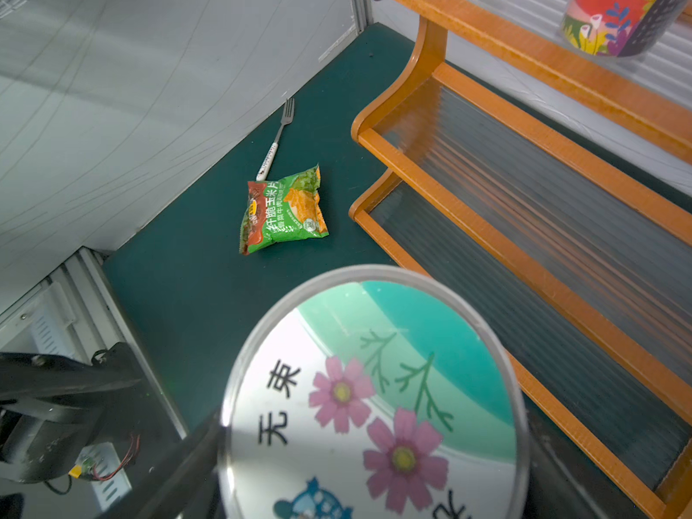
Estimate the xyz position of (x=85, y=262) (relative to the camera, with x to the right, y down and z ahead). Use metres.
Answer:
(-0.467, 0.003, 0.561)

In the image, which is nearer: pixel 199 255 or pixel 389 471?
pixel 389 471

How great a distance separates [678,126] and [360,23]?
664 millimetres

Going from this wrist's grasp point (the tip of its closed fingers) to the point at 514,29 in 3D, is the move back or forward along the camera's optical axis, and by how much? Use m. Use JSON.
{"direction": "forward", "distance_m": 0.080}

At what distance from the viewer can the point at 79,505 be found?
1.377ft

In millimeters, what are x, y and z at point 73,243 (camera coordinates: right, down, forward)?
(-478, -28, 549)

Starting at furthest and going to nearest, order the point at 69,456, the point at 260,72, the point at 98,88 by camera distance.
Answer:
the point at 260,72 → the point at 98,88 → the point at 69,456

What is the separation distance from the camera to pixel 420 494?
0.07 metres

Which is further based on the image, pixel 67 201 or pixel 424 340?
pixel 67 201

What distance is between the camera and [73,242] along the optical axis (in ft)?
1.80

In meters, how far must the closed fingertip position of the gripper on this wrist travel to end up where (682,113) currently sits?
0.21

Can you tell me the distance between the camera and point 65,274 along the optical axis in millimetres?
560

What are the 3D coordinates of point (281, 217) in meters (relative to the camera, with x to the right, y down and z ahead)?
(-0.100, -0.064, 0.473)

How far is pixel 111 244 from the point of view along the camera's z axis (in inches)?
23.13

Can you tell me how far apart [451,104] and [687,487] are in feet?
1.50

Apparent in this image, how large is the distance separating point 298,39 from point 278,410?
0.66 meters

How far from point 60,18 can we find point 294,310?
20.47 inches

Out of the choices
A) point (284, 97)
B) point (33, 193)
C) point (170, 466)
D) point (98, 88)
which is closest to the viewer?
point (170, 466)

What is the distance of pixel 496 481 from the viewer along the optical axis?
0.07 metres

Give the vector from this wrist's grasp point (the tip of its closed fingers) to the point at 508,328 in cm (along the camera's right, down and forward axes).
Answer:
(21.7, 3.9, 29.1)

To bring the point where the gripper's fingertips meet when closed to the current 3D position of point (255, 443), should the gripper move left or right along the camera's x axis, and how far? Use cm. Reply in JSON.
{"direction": "left", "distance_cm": 3.2}

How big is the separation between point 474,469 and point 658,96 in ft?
0.65

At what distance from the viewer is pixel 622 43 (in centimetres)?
14.4

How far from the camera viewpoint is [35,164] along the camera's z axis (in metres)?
0.45

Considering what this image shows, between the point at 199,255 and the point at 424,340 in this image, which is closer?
the point at 424,340

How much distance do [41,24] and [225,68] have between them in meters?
0.22

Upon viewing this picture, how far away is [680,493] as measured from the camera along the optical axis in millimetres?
282
